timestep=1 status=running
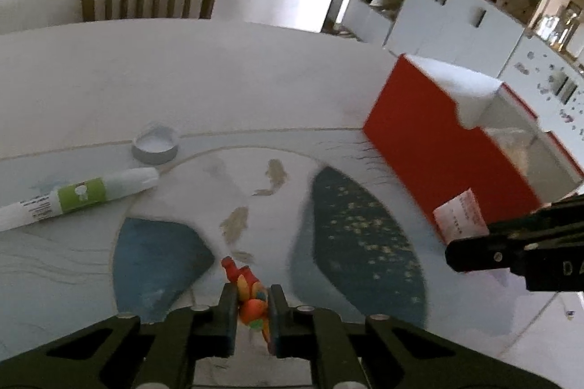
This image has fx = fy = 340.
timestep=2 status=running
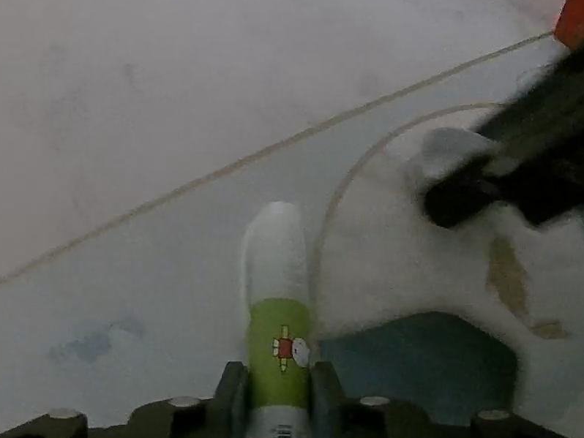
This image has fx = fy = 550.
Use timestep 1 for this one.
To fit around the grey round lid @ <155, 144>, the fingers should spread 3.8 cm.
